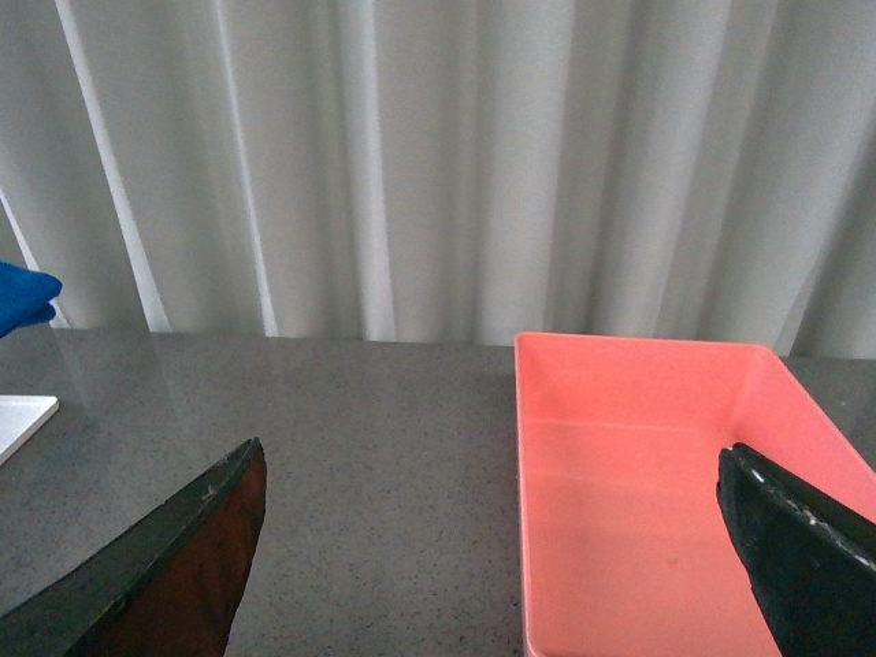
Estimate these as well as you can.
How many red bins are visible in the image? One bin.
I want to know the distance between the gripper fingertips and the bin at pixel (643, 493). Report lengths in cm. 43.5
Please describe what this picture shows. An empty coral-red bin stands on a dark grey speckled surface before a pale grey curtain, with two dark gripper fingers in the foreground and a blue item and a white flat item partly visible at the left edge.
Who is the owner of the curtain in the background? The photo cannot tell.
